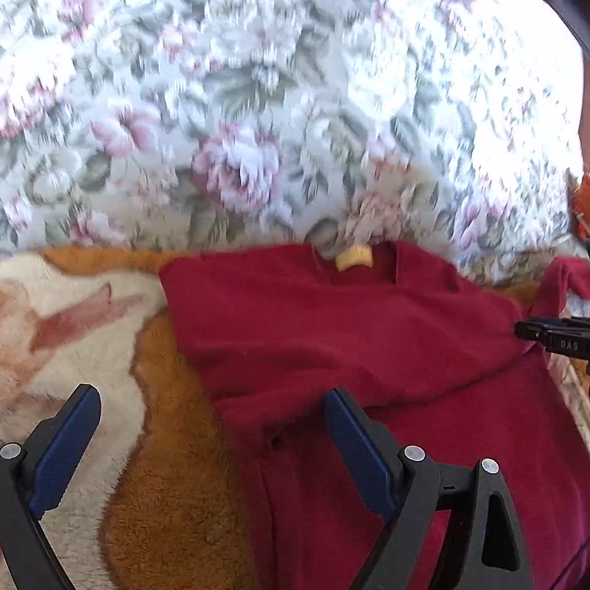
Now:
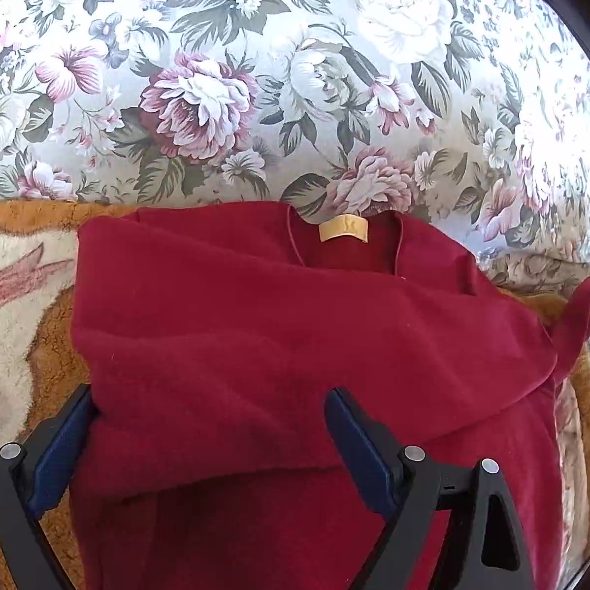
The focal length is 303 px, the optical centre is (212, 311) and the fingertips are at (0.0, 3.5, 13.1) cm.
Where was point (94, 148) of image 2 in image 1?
[150, 201]
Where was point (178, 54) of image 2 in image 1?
[220, 124]
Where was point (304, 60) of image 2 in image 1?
[314, 128]
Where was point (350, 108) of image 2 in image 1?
[350, 163]
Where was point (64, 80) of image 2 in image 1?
[121, 139]
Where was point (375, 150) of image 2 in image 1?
[370, 193]
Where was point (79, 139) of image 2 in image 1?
[136, 192]
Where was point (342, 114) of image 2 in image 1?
[345, 168]
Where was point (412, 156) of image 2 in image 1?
[398, 193]
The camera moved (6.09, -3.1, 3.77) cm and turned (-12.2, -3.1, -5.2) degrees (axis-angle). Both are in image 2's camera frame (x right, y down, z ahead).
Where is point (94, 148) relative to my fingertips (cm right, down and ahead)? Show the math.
In image 1: (150, 201)
Lens distortion: too large to triangulate
Depth: about 20.0 cm
Right of the camera: about -9.3 cm
Down from the camera: about -12.7 cm
From the fingertips = (right, down, depth) - fingertips = (-9.3, -12.7, 20.0) - (0.0, 3.5, 13.1) = (-9.3, -16.2, 6.9) cm
If I closed now, would that point be between the fingertips? no
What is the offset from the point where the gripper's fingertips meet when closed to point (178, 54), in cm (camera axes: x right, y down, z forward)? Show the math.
In image 1: (220, 124)
Lens distortion: too large to triangulate
Depth: about 15.7 cm
Right of the camera: about -2.5 cm
Down from the camera: about -18.3 cm
From the fingertips = (right, down, depth) - fingertips = (-2.5, -18.3, 15.7) - (0.0, 3.5, 13.1) = (-2.5, -21.8, 2.6) cm
If I closed now, would that point be between the fingertips? no
